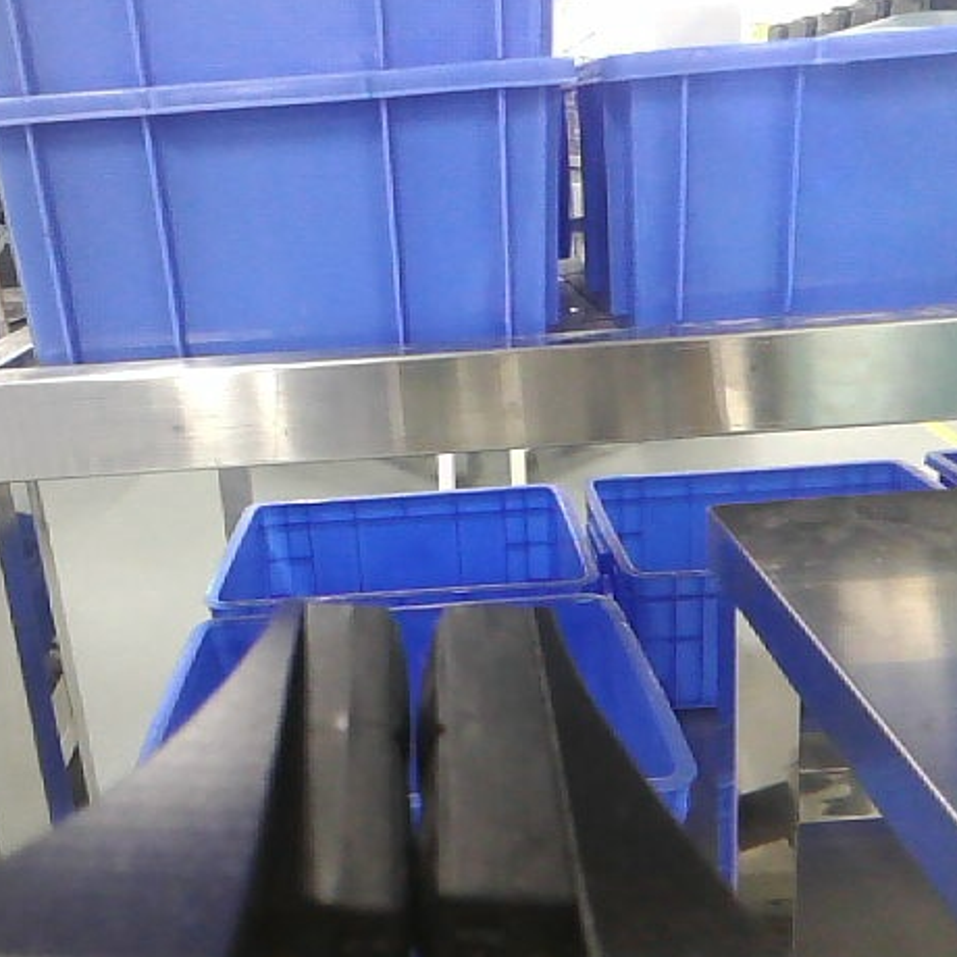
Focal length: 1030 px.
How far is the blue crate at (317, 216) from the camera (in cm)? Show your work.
Actual span ≈ 32.3 cm
Endpoints: (12, 240), (556, 198)
Apparent span = √((556 - 12)² + (240 - 198)²) = 546 px
Distance from the camera = focal length × actual span / apparent span = 1030 × 32.3 / 546 = 60.9 cm
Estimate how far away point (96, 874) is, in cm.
6.6
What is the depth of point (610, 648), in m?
0.999
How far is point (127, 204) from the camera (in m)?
0.598
